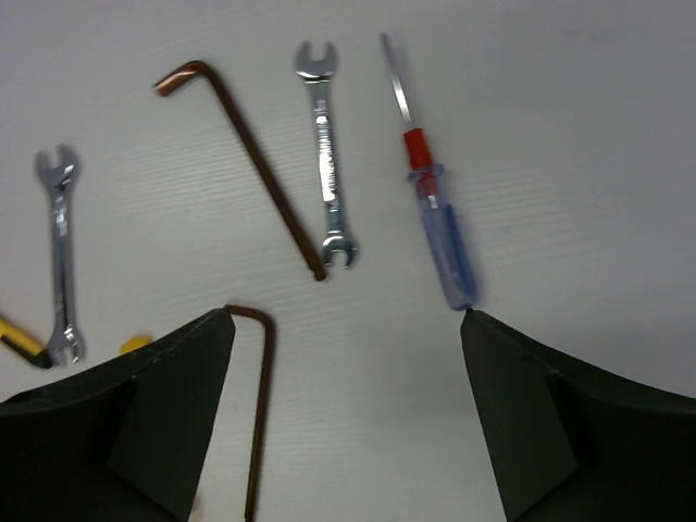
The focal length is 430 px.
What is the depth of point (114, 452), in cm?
7.8
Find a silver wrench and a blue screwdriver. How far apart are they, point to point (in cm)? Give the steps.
Silver wrench: at (315, 73), depth ~ 25.0 cm
Blue screwdriver: at (448, 249), depth ~ 23.1 cm
Offset across the image ~ 12.7 cm
Depth offset = 25.0 - 23.1 = 1.9 cm
Straight-line distance = sqrt(offset across the image**2 + depth offset**2) = sqrt(12.7**2 + 1.9**2) = 12.8 cm
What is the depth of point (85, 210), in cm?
28.4
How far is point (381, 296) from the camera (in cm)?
25.2
